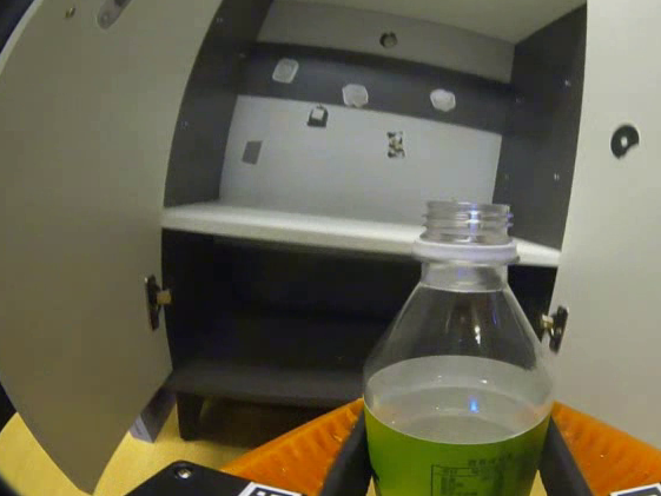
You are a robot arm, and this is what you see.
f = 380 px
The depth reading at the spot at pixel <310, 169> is 62.0 cm.
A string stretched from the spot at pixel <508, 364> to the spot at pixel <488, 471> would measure 3.8 cm.
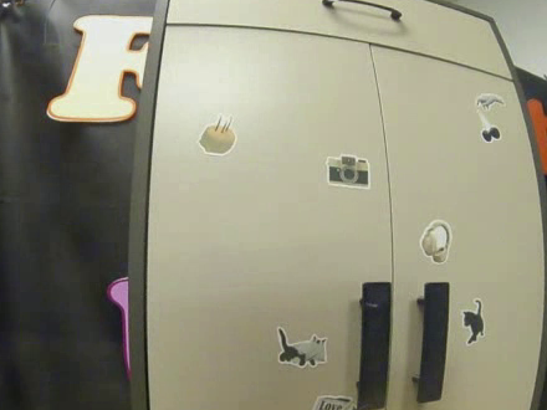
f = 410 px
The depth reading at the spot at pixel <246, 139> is 38.3 cm.
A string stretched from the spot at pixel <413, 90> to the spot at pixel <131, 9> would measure 65.4 cm.
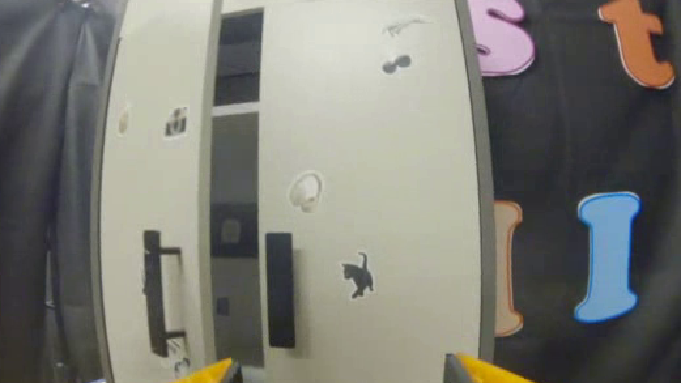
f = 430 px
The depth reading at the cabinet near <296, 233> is 46.1 cm.
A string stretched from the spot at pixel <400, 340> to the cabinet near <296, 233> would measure 17.8 cm.
